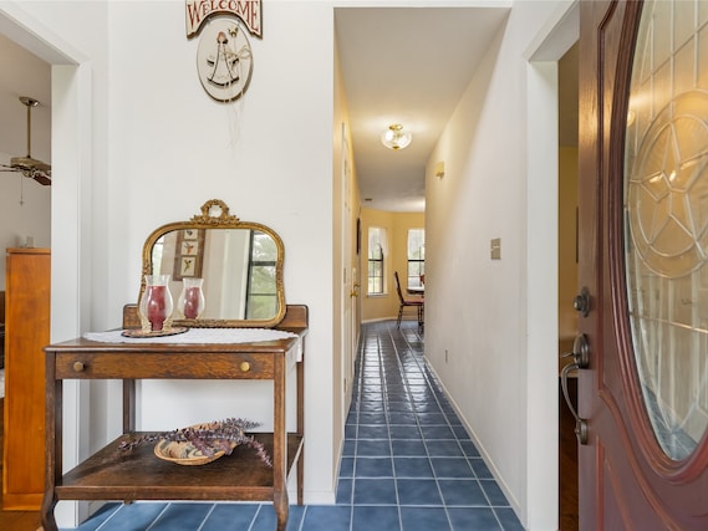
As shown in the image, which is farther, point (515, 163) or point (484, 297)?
point (484, 297)

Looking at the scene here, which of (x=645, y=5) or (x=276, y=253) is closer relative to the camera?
(x=645, y=5)

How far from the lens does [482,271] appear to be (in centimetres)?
241

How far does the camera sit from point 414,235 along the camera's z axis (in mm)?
9178

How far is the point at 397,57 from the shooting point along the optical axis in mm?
2414

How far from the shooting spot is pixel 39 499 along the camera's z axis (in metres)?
1.87

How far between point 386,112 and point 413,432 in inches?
99.5

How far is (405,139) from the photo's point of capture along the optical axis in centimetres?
360

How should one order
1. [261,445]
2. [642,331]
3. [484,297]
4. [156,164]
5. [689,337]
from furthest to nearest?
1. [484,297]
2. [156,164]
3. [261,445]
4. [642,331]
5. [689,337]

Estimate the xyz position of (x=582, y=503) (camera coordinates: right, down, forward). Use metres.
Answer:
(0.63, 0.65, 1.06)

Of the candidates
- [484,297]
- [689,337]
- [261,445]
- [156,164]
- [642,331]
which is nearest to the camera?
[689,337]

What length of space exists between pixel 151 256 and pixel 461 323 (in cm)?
215

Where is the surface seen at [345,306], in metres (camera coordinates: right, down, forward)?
(-0.06, 0.30, 2.84)

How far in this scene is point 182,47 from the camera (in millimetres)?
1944

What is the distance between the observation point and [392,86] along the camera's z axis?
2.81m

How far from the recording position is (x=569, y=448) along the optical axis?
2.43 meters

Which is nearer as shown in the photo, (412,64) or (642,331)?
(642,331)

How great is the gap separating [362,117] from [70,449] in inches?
118

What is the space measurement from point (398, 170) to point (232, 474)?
436cm

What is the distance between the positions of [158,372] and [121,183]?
3.48ft

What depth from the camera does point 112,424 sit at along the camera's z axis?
6.33 ft

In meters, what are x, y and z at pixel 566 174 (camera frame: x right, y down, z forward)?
(2.18, -0.93, 3.95)

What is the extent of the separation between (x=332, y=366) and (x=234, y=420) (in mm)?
514
